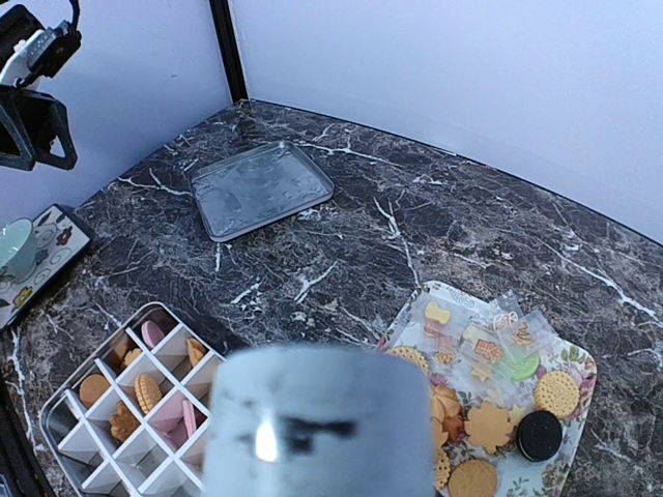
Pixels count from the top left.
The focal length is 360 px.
### Would a gripper moving from the brown cookie at [472, 478] to the orange cookie at [148, 393] need to go rightward in the frame?
No

### Scanning the picture right to left like Arabic text, which would you reach first, the brown cookie at [472, 478] or the orange cookie at [148, 393]?
The brown cookie

